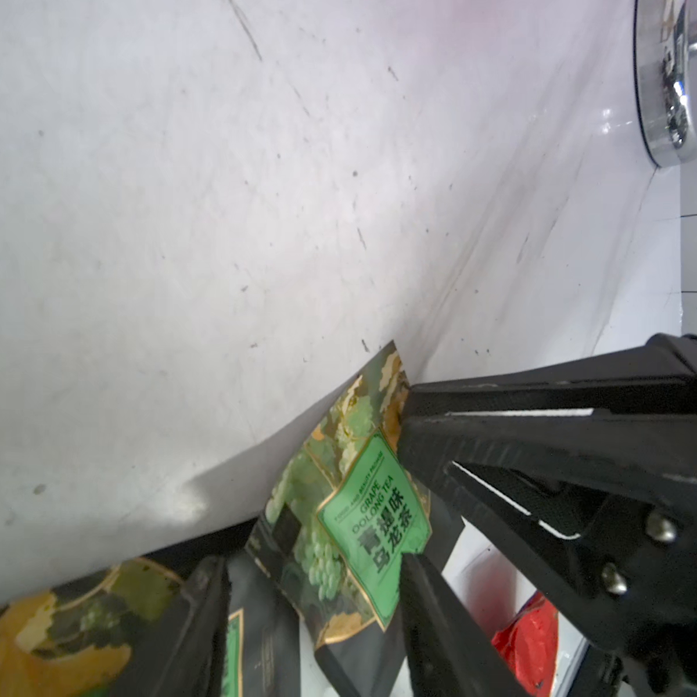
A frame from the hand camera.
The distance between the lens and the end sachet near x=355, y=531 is 11.3 cm.
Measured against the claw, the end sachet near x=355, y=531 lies right.
